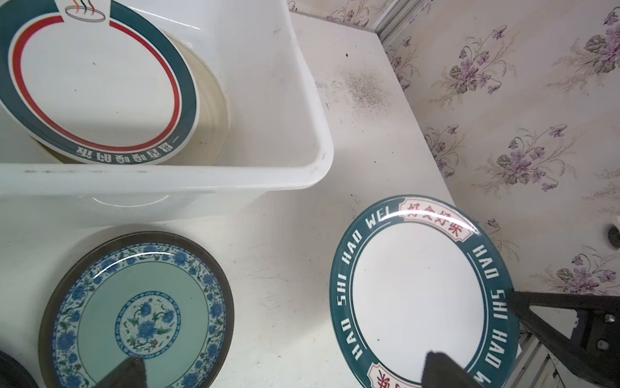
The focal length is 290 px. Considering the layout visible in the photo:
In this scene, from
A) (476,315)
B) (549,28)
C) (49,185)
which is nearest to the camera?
(49,185)

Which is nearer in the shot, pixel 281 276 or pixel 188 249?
pixel 188 249

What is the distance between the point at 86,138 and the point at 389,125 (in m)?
0.512

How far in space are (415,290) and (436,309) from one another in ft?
0.088

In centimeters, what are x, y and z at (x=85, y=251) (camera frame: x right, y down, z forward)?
(-19.9, 4.8, 23.6)

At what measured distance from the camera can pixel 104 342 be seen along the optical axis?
22.2cm

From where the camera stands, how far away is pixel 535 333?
0.270m

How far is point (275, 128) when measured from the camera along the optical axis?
29.2 centimetres

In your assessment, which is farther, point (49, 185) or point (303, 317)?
point (303, 317)

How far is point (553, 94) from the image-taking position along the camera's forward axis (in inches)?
22.47

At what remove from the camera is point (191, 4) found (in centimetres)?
37.0

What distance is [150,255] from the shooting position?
263 mm

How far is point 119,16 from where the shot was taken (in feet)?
0.997

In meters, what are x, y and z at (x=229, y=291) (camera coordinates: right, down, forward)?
(-0.082, 0.093, 0.281)

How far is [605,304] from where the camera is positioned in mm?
252

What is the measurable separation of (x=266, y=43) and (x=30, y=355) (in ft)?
1.075

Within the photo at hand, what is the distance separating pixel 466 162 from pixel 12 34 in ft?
2.525

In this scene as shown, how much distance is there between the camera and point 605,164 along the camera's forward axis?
1.758 feet

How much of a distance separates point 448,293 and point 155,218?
294mm

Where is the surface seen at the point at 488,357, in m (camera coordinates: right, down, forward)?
(0.165, 0.143, 0.274)

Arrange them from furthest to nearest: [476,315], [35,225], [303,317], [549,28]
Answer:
[549,28] → [303,317] → [476,315] → [35,225]

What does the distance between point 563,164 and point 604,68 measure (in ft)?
0.500
